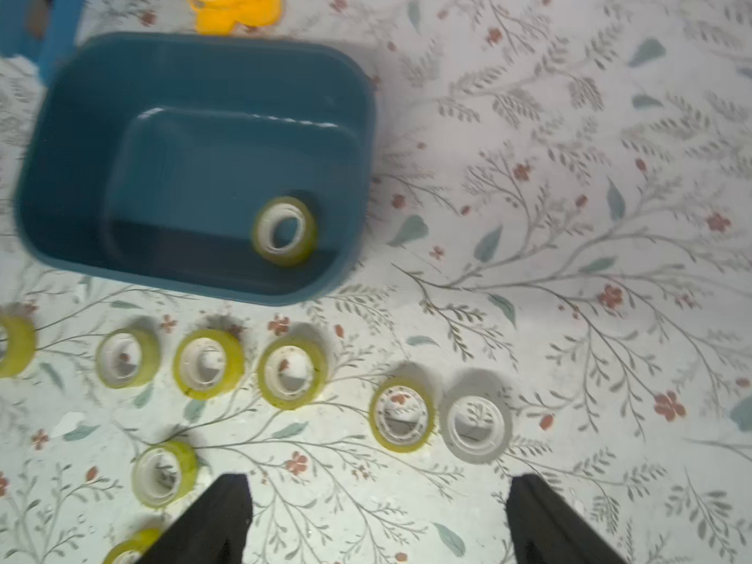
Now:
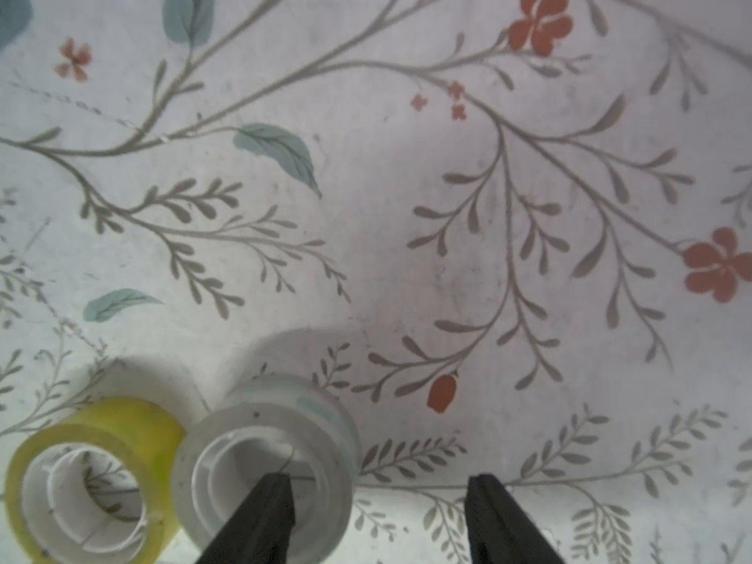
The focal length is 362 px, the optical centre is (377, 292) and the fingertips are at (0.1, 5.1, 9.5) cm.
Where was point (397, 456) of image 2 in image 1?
[521, 443]
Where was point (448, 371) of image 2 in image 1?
[551, 413]
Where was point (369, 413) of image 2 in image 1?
[513, 420]
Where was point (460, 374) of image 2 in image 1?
[556, 416]
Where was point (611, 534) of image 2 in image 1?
[609, 512]
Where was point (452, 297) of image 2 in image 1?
[559, 383]
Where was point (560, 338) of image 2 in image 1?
[600, 414]
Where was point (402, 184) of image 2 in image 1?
[548, 334]
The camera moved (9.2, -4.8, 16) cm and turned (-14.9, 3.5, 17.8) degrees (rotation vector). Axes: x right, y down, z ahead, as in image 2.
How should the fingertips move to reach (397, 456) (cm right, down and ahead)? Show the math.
Match in image 1: (521, 443)
Lens distortion: small
Corrected for the turn = (521, 443) rotated by (14.9, -3.5, -17.8) degrees = (511, 298)
Shift in y = 298 - 456 = -158 px
Pixels from centre = 298 - 292 = 6 px
Depth = (focal length * move down - pixels from centre * move ahead) / shift = (362 * (-4.8) - 6 * 16) / (-158) = (-1737.6 - 96) / (-158) = -1833.6 / (-158) = 11.6 cm
Right of the camera: about 0.7 cm
Down from the camera: about 4.9 cm
Offset = (right, down, depth) - fingertips = (0.7, 4.9, 11.6) - (0.1, 5.1, 9.5) = (0.6, -0.2, 2.1) cm
Would the fingertips close on that exact spot? no
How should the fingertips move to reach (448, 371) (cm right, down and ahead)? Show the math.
Match in image 1: (551, 413)
Lens distortion: small, but non-square pixels can throw off triangulation
Depth: about 10.4 cm
Right of the camera: about 2.1 cm
Down from the camera: about 2.1 cm
Offset = (right, down, depth) - fingertips = (2.1, 2.1, 10.4) - (0.1, 5.1, 9.5) = (2.0, -3.0, 0.9) cm
Would the fingertips close on that exact spot? no
